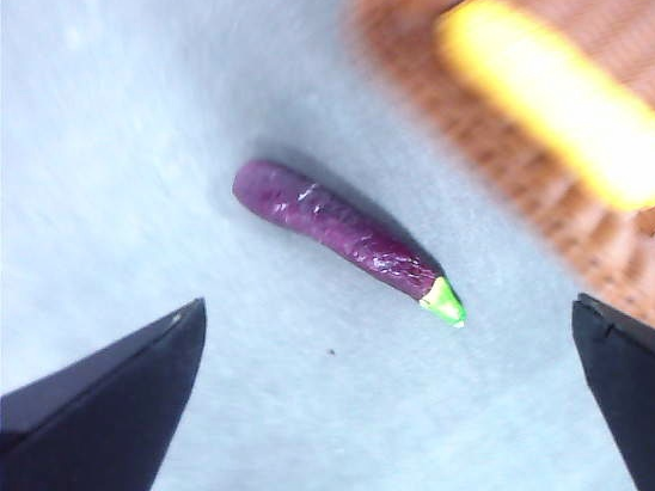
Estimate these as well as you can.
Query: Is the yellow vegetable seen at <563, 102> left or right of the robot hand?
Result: right
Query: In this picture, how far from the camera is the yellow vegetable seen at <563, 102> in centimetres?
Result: ~27 cm
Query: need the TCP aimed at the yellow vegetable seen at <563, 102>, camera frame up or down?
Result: up
